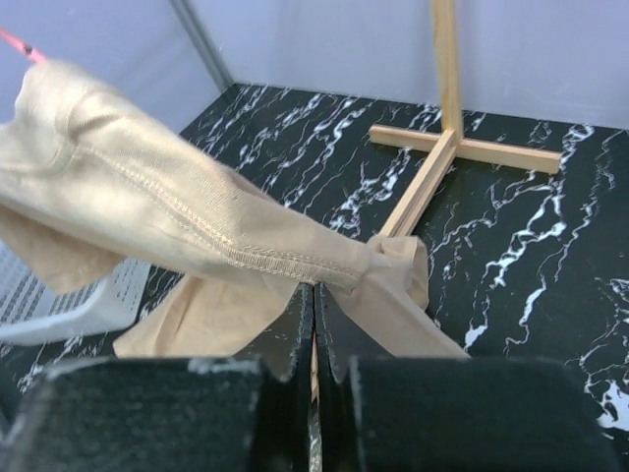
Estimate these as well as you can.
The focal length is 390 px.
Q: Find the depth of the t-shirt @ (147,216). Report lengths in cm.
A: 16.9 centimetres.
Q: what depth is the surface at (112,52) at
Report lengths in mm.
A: 718 millimetres.
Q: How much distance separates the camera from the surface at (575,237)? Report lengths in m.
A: 0.421 metres.
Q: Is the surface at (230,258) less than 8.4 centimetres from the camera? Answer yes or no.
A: No.
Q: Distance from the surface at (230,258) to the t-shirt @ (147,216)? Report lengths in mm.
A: 52 millimetres.
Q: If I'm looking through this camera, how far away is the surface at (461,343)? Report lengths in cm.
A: 38.9 centimetres.
